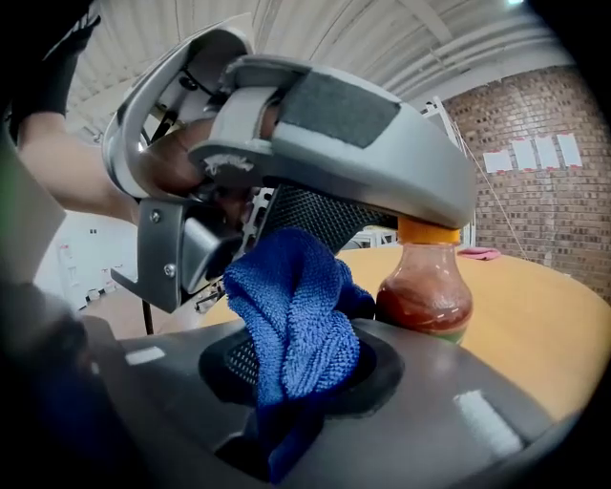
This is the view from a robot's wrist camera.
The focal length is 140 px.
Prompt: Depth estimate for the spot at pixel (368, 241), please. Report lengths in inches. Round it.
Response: It's roughly 77in from the lens.

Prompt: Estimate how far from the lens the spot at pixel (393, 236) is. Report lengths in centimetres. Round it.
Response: 202cm, roughly.

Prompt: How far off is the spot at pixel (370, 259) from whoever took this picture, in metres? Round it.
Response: Somewhere near 0.56m.

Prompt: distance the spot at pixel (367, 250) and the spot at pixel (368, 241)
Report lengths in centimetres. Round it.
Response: About 136cm apart.

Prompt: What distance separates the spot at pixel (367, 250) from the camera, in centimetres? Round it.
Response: Roughly 73cm.

